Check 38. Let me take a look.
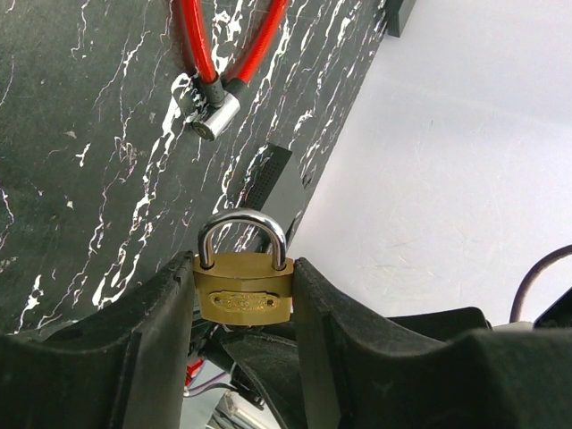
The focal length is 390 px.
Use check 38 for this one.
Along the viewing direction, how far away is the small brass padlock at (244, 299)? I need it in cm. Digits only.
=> 13.9
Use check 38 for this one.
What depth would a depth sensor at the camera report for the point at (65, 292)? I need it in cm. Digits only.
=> 27.2
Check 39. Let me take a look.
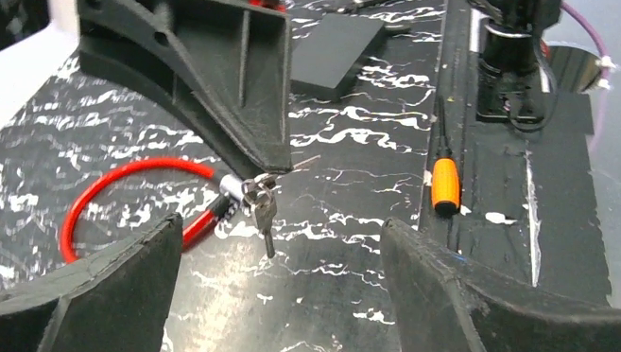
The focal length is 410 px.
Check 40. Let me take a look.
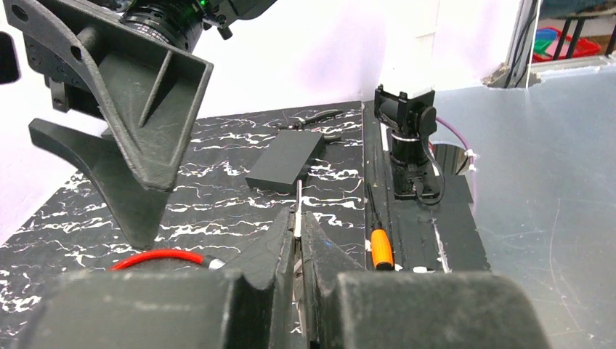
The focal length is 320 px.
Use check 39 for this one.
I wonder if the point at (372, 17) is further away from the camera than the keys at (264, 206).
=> Yes
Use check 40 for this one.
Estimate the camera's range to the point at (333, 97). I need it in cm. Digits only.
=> 81.0
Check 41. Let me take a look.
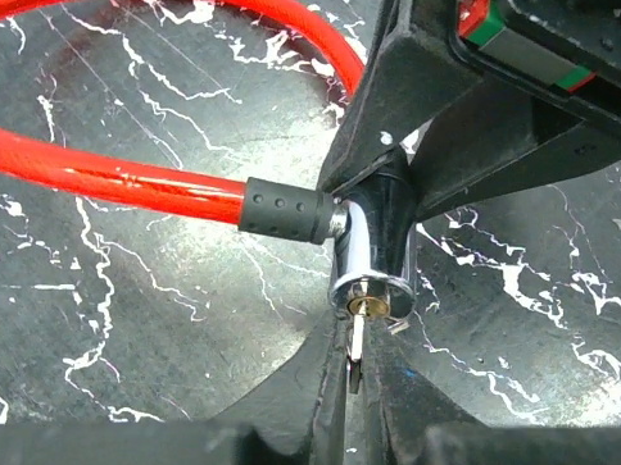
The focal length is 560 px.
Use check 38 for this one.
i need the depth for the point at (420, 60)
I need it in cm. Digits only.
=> 80.4
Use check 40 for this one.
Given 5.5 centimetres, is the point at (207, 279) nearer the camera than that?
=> Yes
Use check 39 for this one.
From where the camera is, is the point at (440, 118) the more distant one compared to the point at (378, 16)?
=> No
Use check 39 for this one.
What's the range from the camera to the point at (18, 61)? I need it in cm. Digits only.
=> 69.6
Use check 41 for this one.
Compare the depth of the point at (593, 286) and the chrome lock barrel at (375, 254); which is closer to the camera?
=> chrome lock barrel at (375, 254)
